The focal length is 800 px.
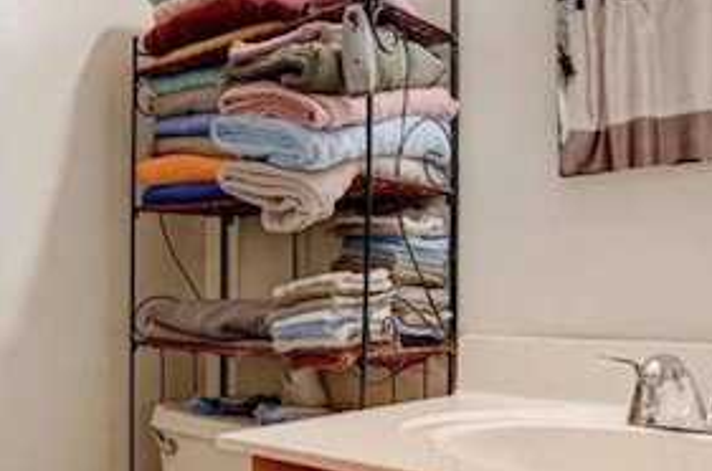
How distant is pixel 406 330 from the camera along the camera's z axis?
53.9 inches

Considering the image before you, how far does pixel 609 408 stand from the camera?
1.23 m

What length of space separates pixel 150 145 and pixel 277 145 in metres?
0.58

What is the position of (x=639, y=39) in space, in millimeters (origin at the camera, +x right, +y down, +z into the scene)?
(426, -296, 1290)

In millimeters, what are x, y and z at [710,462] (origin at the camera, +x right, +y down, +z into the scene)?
(441, 287, 1038)

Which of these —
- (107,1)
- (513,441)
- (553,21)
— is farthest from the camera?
(107,1)

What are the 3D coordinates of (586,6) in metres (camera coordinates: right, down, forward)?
(0.36, -0.36, 1.34)

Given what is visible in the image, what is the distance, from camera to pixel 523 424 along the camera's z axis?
1.15m

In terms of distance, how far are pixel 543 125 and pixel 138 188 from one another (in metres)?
0.84

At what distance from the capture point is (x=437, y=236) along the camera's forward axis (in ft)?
4.76

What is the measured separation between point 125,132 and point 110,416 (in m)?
0.62

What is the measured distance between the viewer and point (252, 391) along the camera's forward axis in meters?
1.76

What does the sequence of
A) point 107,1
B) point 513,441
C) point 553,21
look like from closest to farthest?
1. point 513,441
2. point 553,21
3. point 107,1

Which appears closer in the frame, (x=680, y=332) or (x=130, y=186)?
(x=680, y=332)

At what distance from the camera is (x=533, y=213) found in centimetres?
140

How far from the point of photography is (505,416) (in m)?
1.19

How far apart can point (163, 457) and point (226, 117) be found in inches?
27.6

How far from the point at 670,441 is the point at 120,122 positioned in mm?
1252

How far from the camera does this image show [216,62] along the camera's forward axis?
1475 mm

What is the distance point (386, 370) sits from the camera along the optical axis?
1501 mm

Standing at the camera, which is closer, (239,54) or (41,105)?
(239,54)

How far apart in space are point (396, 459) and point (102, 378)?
0.98 m

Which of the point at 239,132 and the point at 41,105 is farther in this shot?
the point at 41,105
